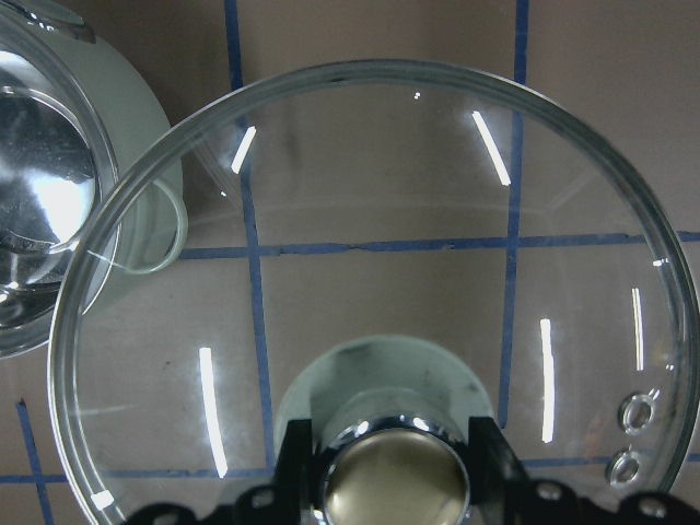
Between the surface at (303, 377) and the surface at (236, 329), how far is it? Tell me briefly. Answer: Close to 342 millimeters.
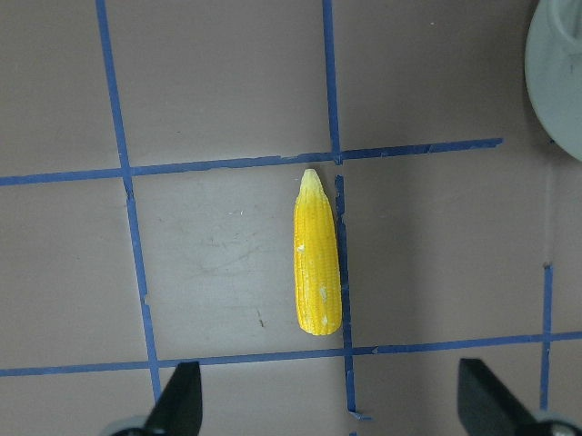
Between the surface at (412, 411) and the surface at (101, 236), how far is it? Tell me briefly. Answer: Close to 435 millimeters.
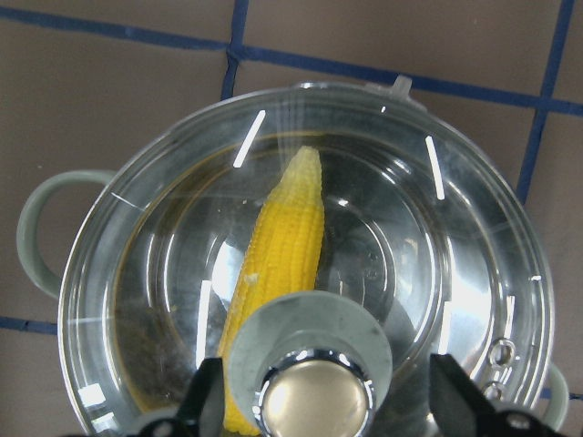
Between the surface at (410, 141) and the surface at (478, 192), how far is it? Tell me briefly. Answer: Close to 42 millimeters.
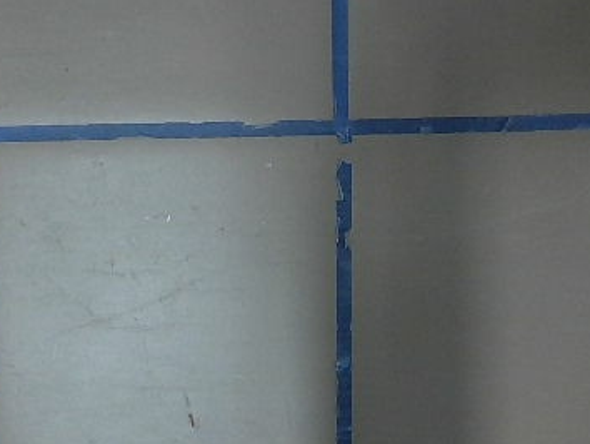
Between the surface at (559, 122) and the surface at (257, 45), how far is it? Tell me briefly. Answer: Close to 196 millimeters.
